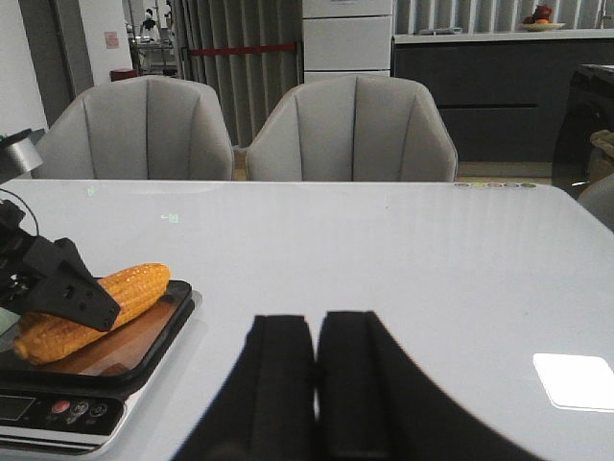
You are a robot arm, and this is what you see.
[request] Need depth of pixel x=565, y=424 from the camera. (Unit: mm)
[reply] approximately 340 mm
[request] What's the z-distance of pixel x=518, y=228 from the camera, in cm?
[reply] approximately 66.1 cm
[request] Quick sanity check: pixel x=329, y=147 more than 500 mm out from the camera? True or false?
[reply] true
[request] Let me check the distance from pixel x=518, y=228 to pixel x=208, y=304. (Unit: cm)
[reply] approximately 43.8 cm
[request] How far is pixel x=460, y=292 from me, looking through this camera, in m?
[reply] approximately 0.509 m
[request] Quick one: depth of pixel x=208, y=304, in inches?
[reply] approximately 19.7 in
